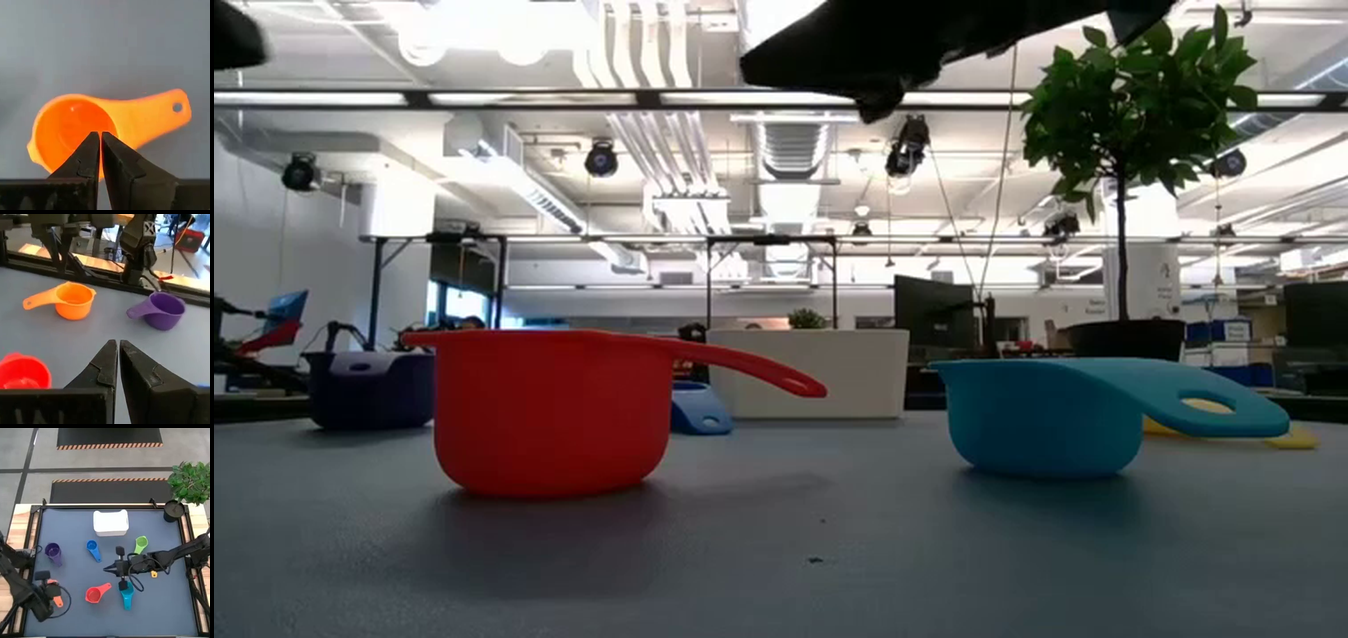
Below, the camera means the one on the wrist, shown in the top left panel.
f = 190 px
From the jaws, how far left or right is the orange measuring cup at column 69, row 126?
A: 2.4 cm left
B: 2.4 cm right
A
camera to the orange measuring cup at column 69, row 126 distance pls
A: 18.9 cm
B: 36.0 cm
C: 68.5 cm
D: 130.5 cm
A
